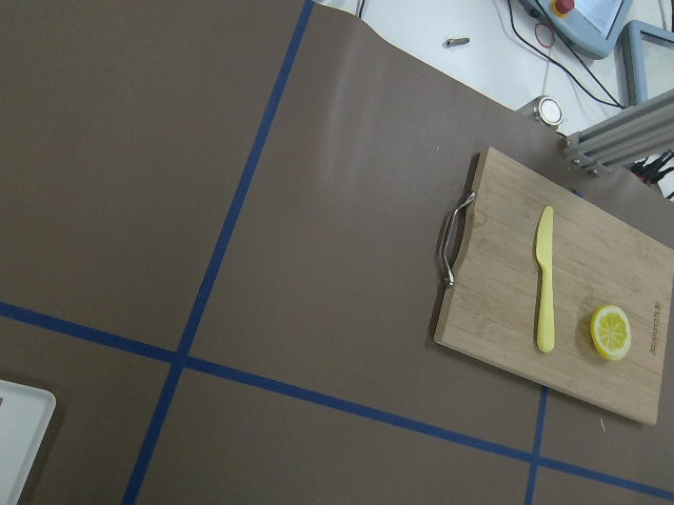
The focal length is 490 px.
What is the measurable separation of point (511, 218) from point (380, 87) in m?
0.211

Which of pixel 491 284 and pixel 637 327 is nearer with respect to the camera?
pixel 491 284

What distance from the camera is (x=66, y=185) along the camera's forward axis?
40.9 centimetres

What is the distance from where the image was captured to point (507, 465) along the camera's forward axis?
52.7 centimetres

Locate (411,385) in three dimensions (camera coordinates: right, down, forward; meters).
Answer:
(0.075, 0.133, 0.499)

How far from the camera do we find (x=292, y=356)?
0.458 metres

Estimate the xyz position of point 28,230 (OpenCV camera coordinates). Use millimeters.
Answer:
(-248, -20, 393)

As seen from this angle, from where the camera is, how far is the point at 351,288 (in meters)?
0.492

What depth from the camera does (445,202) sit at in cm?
55.3

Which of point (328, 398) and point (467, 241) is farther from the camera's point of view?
point (467, 241)

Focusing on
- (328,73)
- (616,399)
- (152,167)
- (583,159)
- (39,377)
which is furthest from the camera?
(583,159)

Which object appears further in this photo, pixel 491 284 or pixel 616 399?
pixel 616 399

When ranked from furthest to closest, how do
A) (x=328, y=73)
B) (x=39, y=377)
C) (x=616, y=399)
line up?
1. (x=616, y=399)
2. (x=328, y=73)
3. (x=39, y=377)

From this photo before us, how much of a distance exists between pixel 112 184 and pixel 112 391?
174mm

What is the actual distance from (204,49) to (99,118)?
0.122 m

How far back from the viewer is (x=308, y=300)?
0.472 m

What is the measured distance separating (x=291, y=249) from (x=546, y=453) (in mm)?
368

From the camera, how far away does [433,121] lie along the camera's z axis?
0.565 metres

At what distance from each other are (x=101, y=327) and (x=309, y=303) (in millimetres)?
181

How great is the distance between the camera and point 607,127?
580 millimetres

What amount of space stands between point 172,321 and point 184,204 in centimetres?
10.5

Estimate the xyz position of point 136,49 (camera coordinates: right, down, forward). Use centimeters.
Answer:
(-18.5, -18.9, 44.9)

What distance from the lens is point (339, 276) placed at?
48.9cm
